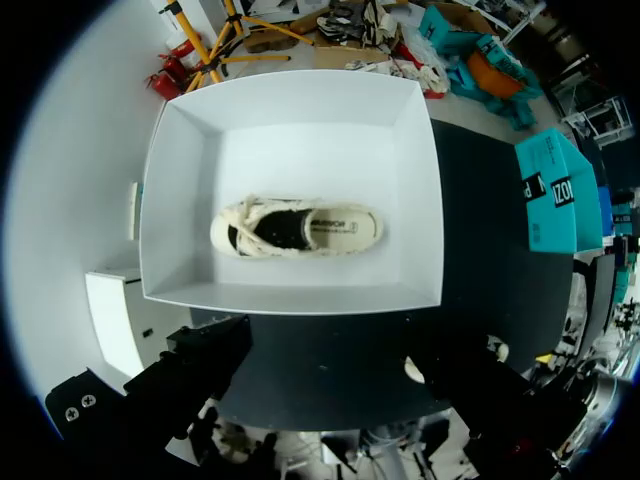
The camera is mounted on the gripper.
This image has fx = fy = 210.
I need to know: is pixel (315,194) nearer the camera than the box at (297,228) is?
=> No
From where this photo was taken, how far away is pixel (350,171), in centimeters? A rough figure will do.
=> 34cm
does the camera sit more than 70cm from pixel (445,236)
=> No
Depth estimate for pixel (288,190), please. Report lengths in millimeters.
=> 343mm
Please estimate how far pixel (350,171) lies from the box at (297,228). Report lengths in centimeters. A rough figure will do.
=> 15cm
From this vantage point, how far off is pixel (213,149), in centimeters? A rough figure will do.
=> 34cm
